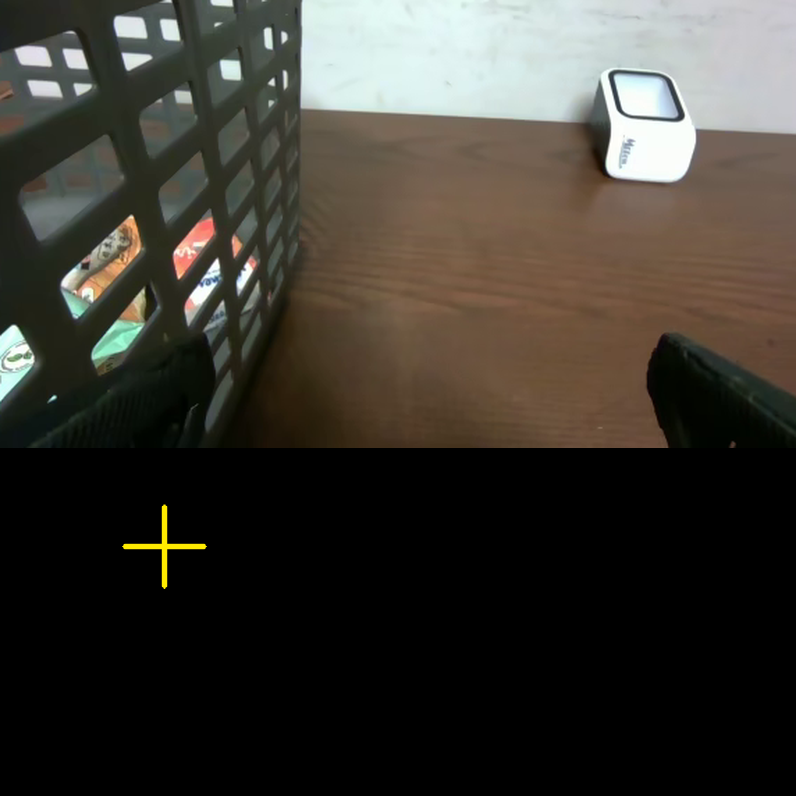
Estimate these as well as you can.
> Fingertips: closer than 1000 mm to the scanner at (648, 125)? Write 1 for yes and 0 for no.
1
